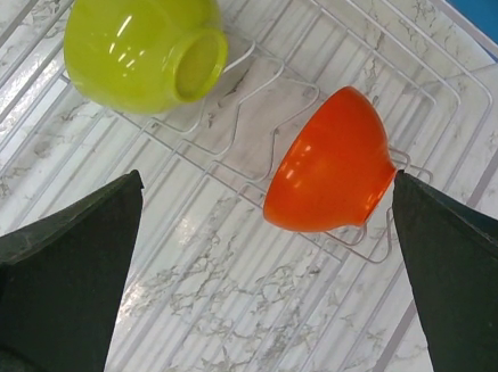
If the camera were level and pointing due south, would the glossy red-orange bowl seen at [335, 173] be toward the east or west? West.
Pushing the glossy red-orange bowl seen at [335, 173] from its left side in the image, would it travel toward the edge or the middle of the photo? The edge.
